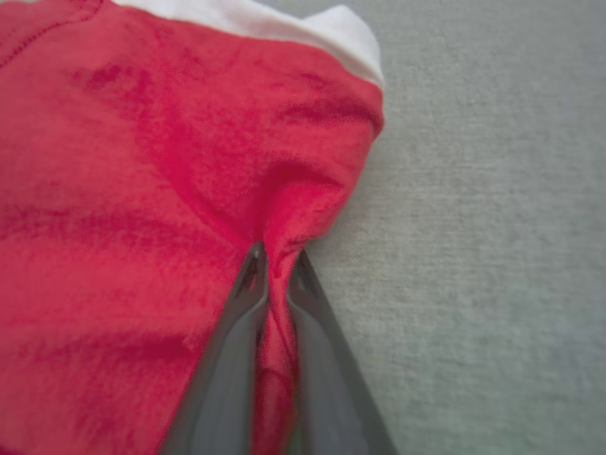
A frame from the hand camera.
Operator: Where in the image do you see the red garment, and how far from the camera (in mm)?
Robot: (x=83, y=222), 97 mm
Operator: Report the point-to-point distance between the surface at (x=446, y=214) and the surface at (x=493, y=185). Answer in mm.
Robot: 19 mm
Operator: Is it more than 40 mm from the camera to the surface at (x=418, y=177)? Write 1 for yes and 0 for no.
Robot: 1
